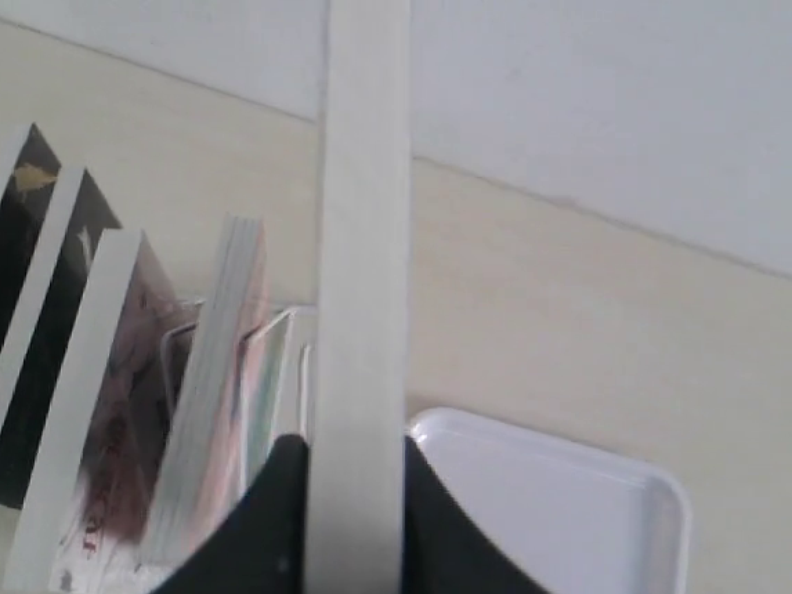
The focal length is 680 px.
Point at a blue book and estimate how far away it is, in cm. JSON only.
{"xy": [366, 209], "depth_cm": 9.1}
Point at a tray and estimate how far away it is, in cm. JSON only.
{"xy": [654, 485], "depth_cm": 44.7}
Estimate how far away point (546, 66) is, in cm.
43.7
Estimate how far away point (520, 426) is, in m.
0.464
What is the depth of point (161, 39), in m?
0.562
